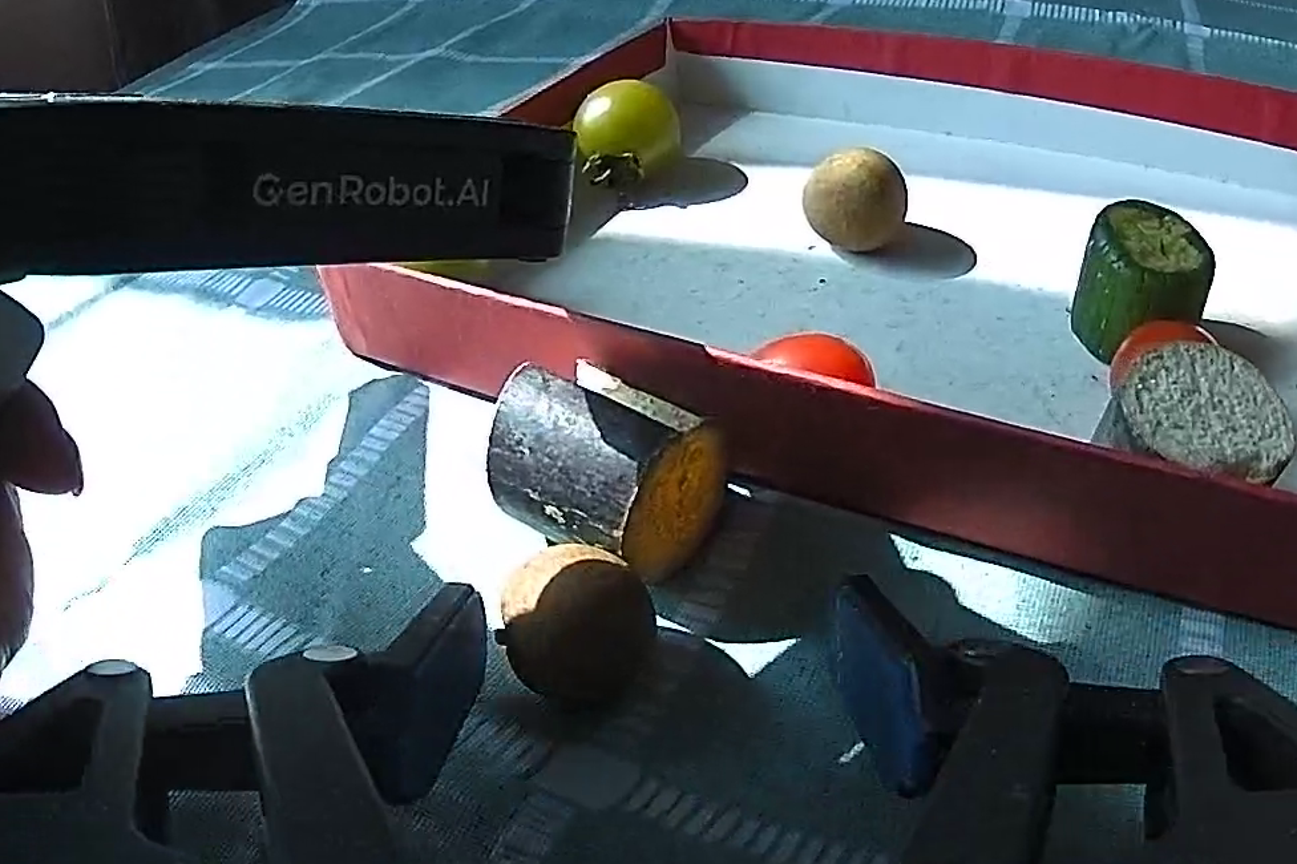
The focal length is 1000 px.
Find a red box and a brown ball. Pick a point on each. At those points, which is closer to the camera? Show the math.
Red box: at (1066, 67), depth ≈ 30.0 cm
Brown ball: at (580, 622), depth ≈ 15.1 cm
Comparison: 15.1 < 30.0
Answer: brown ball
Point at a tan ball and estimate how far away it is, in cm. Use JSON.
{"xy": [855, 201], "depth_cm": 25.7}
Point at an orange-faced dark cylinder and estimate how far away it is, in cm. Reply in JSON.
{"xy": [607, 468], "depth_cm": 16.8}
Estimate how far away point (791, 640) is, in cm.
16.9
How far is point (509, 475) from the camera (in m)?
0.18
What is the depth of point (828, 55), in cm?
34.3
